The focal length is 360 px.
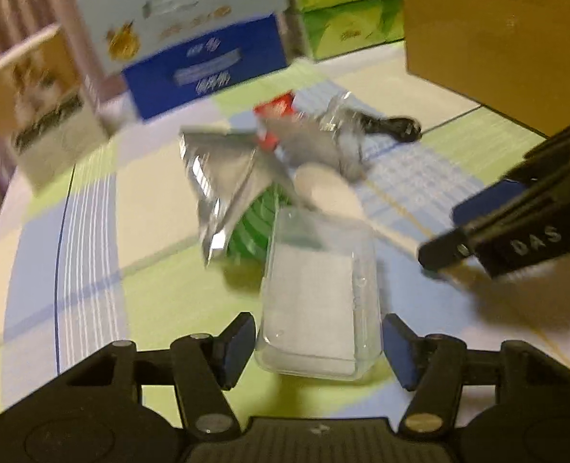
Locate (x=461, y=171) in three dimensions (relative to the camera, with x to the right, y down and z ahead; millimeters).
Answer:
(148, -51, 273)

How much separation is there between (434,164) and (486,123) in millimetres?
98

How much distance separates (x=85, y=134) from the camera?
42.5cm

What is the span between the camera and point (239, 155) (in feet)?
0.881

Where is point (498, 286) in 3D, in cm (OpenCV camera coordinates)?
(13.1, 3.4, 19.1)

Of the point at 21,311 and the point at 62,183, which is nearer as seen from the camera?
the point at 21,311

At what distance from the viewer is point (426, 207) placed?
25.3 centimetres

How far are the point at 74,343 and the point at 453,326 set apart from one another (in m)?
0.265

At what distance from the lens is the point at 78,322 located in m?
0.245

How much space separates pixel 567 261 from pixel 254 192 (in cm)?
22.0

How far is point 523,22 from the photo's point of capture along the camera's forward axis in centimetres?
23.0

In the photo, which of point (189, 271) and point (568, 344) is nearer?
point (568, 344)

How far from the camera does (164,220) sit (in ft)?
1.003

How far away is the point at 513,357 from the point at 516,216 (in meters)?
0.070

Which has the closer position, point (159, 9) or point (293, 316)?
point (293, 316)

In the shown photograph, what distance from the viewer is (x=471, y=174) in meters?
0.268

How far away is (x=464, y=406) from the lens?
146 mm
